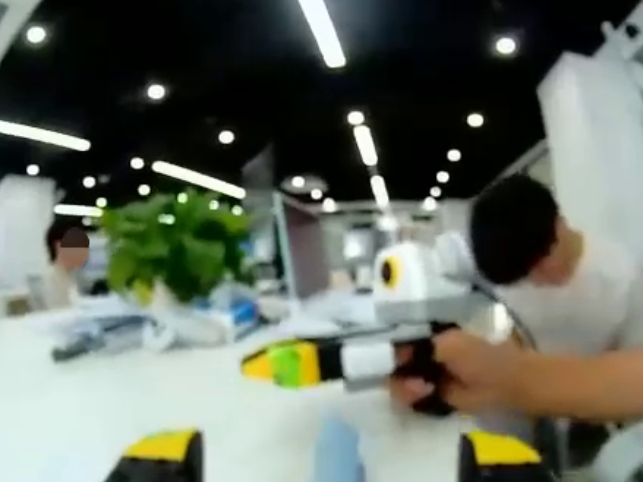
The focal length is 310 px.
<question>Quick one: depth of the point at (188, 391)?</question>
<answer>It's 28.0 cm away.</answer>
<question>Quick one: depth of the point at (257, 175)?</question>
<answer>It's 199.4 cm away.</answer>
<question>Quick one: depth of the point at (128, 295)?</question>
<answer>It's 53.3 cm away.</answer>
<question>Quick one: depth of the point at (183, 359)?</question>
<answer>It's 38.4 cm away.</answer>
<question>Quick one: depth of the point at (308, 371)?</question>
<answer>It's 19.0 cm away.</answer>
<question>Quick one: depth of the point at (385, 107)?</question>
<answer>It's 364.5 cm away.</answer>
